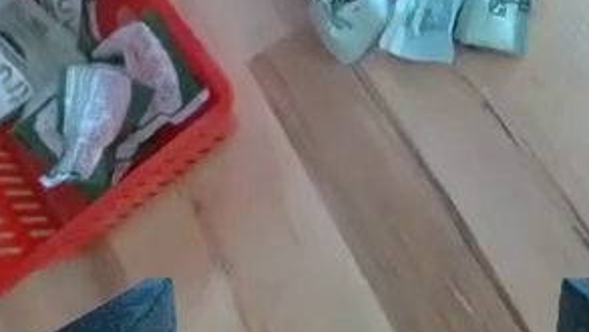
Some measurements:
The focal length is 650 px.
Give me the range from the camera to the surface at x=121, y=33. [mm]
about 275 mm

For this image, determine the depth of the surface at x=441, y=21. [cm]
about 25.3 cm

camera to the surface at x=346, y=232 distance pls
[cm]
about 25.6 cm

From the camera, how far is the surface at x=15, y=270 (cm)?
about 22.4 cm

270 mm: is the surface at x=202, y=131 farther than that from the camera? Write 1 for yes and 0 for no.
0

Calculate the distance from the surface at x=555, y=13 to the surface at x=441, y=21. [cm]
about 4.4 cm

